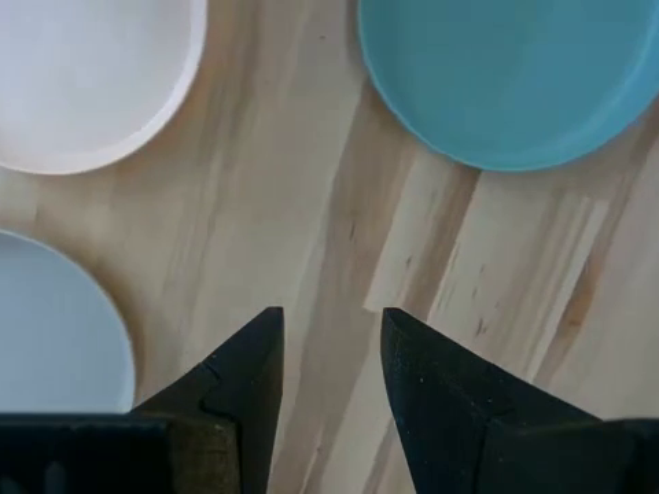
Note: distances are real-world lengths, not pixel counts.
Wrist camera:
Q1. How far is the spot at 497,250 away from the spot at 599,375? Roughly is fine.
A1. 121 millimeters

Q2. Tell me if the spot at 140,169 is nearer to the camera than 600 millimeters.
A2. Yes.

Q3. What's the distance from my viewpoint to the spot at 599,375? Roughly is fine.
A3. About 324 millimeters from the camera.

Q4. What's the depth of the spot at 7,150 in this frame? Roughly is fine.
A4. About 258 millimeters.

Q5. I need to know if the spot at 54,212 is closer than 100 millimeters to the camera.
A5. No.

